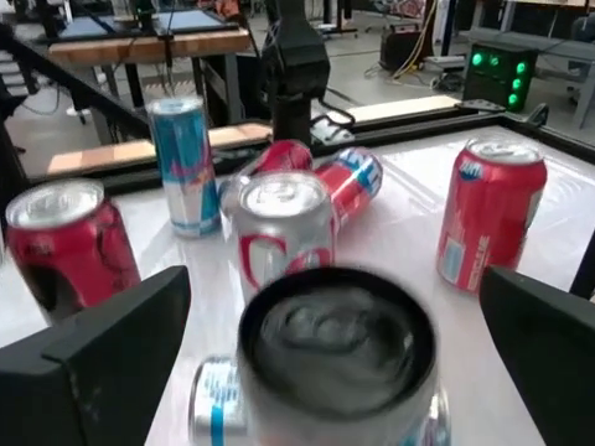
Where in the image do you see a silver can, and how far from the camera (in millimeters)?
(337, 353), 110 millimeters

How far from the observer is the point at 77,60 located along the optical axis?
1.404 m

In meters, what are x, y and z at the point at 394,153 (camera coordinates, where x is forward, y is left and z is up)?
(0.607, -0.146, 0.105)

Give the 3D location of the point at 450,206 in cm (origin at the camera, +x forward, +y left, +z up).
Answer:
(32.2, -12.2, 1.3)

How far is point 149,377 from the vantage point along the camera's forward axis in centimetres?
8.4

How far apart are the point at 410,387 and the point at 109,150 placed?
0.612 m

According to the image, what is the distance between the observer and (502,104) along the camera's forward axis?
11.057 feet

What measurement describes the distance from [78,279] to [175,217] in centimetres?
17.7

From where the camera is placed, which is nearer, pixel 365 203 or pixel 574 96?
pixel 365 203

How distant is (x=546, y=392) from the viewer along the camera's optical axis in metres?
0.087

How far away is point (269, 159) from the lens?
0.431 meters

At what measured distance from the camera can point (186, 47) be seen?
1.569 metres

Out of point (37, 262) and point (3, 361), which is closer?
point (3, 361)

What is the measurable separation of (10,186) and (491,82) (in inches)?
146.17

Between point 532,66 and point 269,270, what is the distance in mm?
3746

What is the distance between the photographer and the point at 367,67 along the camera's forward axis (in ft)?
15.515

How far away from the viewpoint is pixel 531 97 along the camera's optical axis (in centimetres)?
357.0

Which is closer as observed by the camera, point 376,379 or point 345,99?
point 376,379
